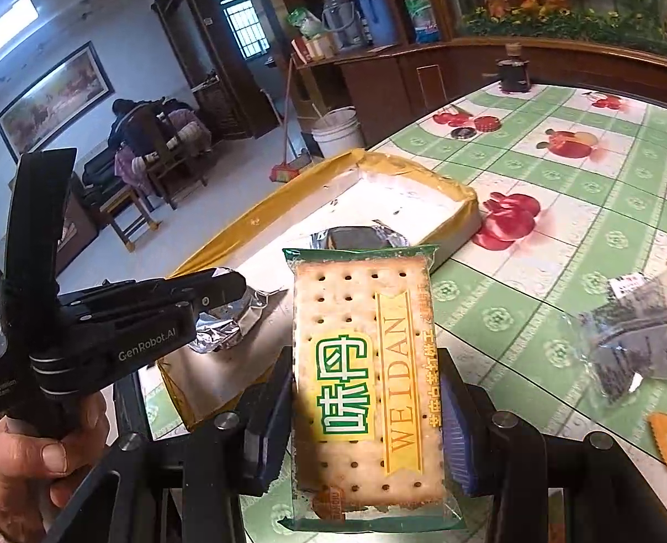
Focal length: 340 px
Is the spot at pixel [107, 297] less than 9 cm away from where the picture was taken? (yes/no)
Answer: No.
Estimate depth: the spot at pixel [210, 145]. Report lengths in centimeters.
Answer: 333.5 cm.
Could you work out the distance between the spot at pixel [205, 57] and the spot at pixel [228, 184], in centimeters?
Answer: 238.6 cm.
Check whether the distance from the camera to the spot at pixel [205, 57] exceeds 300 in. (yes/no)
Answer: No.
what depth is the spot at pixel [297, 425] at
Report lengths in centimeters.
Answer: 9.7 cm.
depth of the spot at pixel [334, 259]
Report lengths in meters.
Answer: 0.124 m.
